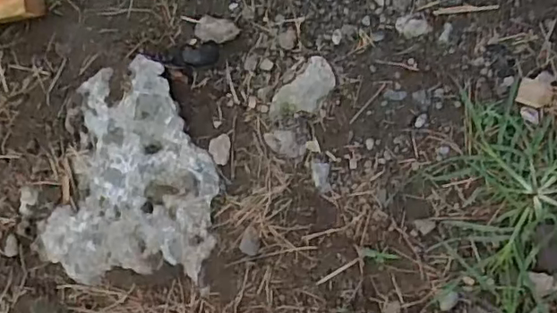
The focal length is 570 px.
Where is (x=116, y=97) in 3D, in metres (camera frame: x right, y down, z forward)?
(-0.198, -0.072, 0.702)

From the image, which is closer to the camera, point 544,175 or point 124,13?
point 544,175

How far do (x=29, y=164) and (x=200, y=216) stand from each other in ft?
0.791

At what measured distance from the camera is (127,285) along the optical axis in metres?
0.716

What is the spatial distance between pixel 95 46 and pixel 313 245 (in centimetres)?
37.6

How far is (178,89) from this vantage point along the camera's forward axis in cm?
70.8

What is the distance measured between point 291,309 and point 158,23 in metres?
0.395

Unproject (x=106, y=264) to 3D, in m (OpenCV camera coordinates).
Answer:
(-0.214, 0.134, 0.711)

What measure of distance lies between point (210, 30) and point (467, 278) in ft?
1.412

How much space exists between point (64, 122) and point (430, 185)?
46.4 cm

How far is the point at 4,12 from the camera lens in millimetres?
719

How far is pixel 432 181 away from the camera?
0.684m

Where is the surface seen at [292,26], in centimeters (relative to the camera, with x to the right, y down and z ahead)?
(1.7, -16.1, 70.9)

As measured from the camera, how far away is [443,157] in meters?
0.681

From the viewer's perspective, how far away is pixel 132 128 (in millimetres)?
695

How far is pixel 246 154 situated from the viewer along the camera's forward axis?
0.699 m

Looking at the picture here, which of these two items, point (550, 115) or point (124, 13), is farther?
point (124, 13)

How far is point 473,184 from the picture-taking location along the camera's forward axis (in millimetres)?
675

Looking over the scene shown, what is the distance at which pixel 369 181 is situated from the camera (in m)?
0.689

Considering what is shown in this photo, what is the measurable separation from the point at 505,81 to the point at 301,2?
10.27 inches
